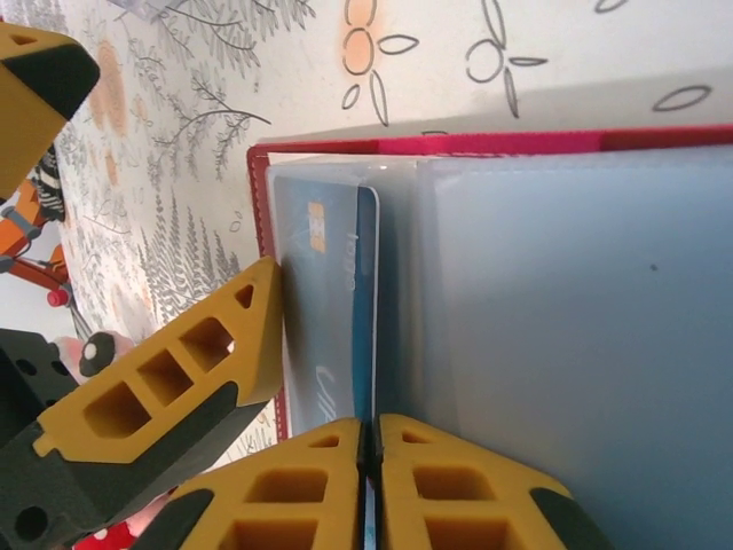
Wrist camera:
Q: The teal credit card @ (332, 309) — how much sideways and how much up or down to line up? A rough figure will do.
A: Left: 1 cm, then up: 2 cm.
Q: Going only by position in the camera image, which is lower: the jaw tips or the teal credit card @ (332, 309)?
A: The jaw tips.
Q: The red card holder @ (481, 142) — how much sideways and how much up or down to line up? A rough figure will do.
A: Right: 2 cm, then up: 6 cm.
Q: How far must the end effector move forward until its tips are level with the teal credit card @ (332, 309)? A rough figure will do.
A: 2 cm.
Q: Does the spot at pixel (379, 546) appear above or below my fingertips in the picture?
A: Below.
